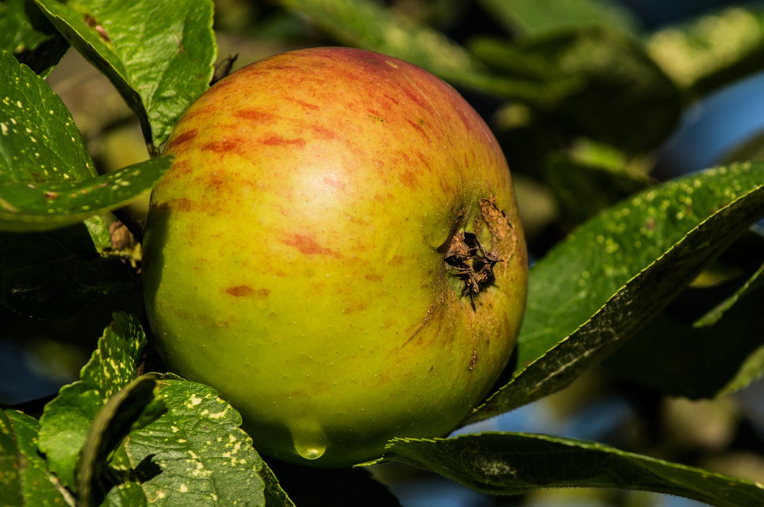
Input: I'm curious how wide the brown calyx remnant seen at [475, 253] is. In centimeters, please.
Output: 1.1 cm, roughly.
Input: Looking at the apple seen at [335, 252], how wide is it (centimeters)?
Output: Something like 7.1 cm.
Input: Q: distance between the apple seen at [335, 252] and the brown calyx remnant seen at [475, 253] (centimeters)?
Output: Estimated: 3.6 cm.
Input: Is it the brown calyx remnant seen at [475, 253] or the green leaf seen at [90, 395] that's farther from the camera?
Output: The brown calyx remnant, I'd say.
